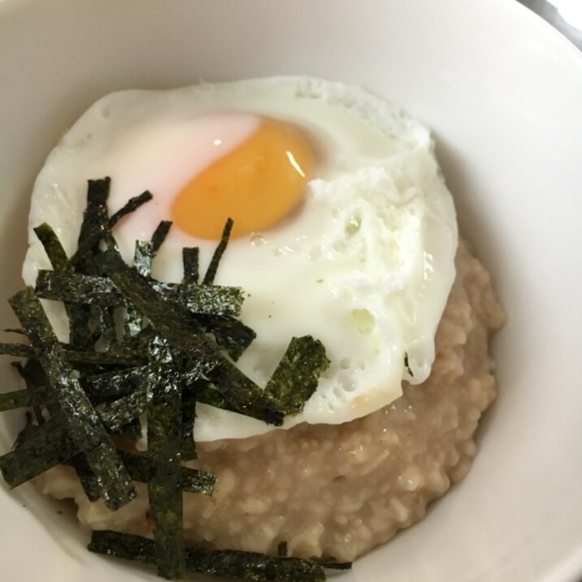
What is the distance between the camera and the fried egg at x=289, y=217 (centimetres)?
It's about 24 cm away.

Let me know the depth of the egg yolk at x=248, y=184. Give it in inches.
10 in.

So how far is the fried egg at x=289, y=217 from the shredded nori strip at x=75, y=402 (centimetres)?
Looks like 7 cm.

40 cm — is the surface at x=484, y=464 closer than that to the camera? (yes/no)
Yes.

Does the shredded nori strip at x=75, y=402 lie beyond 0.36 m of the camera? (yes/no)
No.

